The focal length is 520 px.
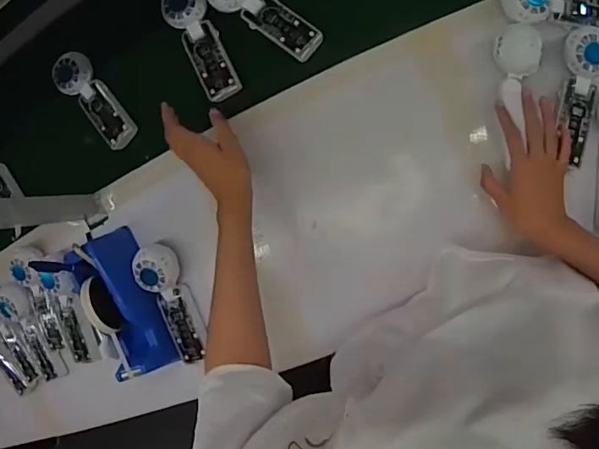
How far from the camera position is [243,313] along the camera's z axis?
51.6 cm

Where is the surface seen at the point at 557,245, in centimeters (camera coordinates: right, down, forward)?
(27.0, 2.5, 50.1)

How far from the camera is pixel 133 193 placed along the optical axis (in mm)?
713

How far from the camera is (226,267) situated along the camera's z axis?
53.5 cm

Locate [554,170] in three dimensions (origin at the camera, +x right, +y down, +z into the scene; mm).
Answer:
(277, -58, 518)

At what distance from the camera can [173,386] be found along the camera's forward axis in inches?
29.02

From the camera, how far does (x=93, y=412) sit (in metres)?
0.77

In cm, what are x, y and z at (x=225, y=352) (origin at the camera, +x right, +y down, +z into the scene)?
(-7.2, 12.2, 48.5)

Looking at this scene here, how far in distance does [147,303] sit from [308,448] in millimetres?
401

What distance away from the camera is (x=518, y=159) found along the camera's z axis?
525 millimetres

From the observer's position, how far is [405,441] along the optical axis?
10.11 inches

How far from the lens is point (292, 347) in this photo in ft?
2.26

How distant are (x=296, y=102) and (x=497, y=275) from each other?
330 mm

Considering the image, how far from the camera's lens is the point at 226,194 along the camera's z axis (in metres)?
0.56
